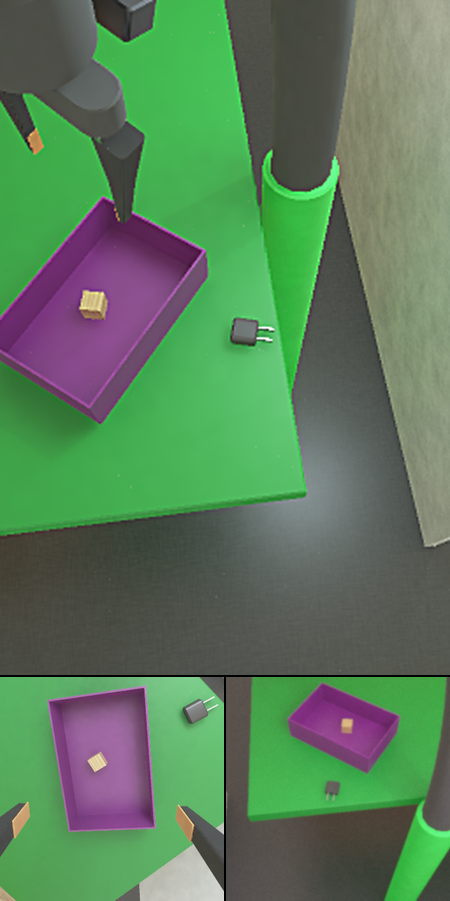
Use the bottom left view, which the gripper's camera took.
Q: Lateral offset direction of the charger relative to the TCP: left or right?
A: That's right.
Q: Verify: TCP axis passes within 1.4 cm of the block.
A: nope
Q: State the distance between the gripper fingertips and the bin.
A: Around 23.3 cm, I'd say.
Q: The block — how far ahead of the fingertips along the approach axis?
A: The block: 21.2 cm.
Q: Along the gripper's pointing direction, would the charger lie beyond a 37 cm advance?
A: nope
